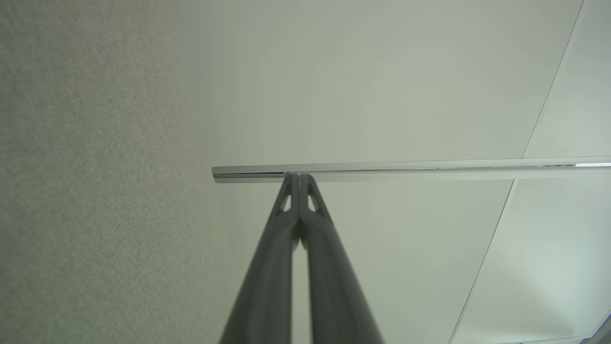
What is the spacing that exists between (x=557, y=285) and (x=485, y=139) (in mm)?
771

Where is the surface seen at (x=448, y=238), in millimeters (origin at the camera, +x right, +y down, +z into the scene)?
(541, 281, 875)

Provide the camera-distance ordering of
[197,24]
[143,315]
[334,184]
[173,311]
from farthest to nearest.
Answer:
[334,184] > [197,24] > [173,311] > [143,315]

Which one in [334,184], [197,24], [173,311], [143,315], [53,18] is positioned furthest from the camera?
[334,184]

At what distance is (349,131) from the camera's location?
704 mm

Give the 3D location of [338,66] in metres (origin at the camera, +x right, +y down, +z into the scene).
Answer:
(0.087, -0.257, 0.619)

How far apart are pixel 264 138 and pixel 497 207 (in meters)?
0.846

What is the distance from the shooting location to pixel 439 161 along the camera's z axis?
74.7cm

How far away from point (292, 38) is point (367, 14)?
0.190 metres

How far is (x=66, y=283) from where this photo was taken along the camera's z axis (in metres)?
0.144

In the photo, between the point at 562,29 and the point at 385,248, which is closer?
the point at 562,29

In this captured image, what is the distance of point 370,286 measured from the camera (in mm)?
989

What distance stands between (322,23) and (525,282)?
1.272 metres

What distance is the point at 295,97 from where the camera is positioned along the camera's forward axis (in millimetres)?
654

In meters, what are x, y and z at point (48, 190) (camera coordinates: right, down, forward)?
(-0.160, 0.017, 0.138)

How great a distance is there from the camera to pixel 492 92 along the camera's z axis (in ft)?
2.154

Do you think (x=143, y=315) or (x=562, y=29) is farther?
(x=562, y=29)

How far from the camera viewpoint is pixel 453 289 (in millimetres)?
991

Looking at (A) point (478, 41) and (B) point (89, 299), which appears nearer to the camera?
(B) point (89, 299)

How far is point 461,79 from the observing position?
0.640 meters

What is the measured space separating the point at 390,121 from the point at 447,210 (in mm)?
410

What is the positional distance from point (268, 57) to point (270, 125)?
0.604ft

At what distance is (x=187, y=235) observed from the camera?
0.302 metres
